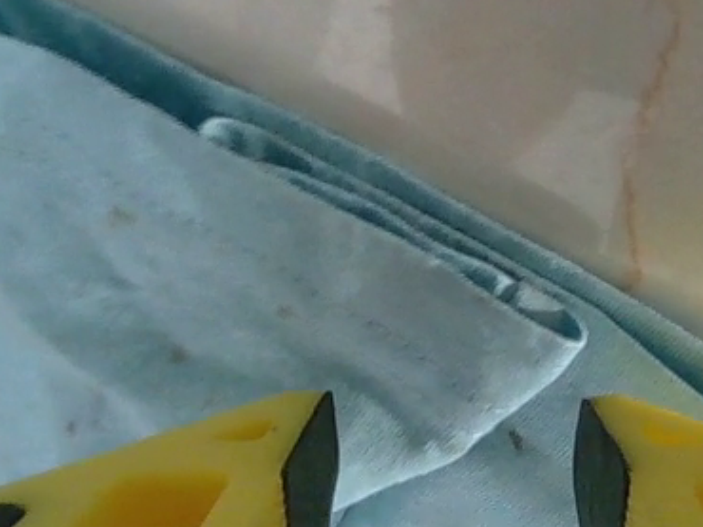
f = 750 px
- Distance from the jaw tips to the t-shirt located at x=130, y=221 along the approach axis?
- About 2.8 cm along the axis.
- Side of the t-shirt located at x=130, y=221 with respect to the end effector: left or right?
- I'm going with left.
